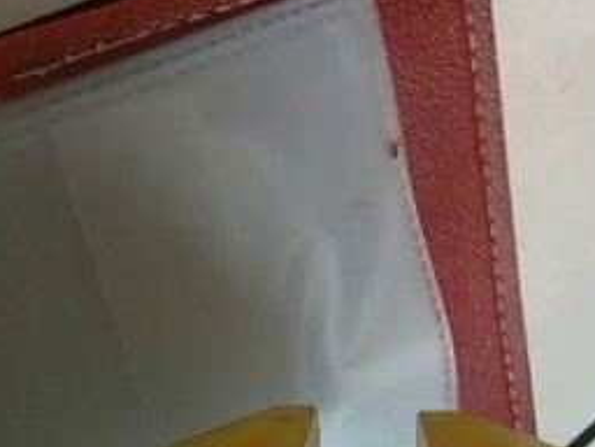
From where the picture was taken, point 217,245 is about 10.2 cm away.
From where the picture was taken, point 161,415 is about 10.3 cm away.
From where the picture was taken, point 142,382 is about 10.1 cm away.
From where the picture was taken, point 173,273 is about 10.0 cm away.
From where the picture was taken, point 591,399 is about 16.1 cm away.
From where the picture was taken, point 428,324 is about 12.5 cm away.
